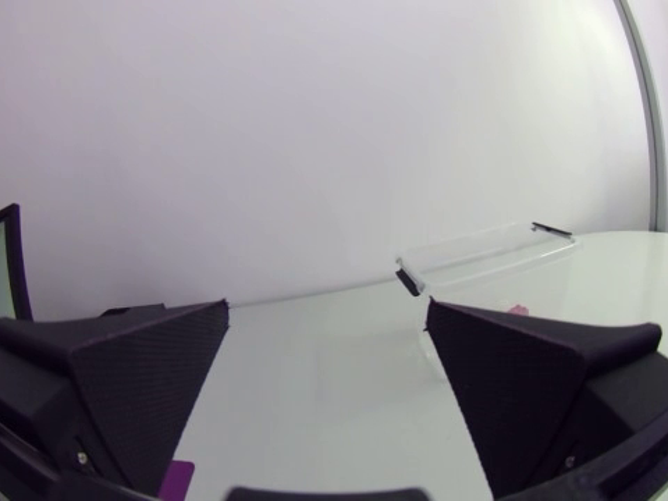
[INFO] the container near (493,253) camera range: 54 centimeters
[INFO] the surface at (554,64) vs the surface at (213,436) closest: The surface at (213,436)
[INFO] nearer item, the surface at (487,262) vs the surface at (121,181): The surface at (487,262)
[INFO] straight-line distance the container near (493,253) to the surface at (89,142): 112 centimeters
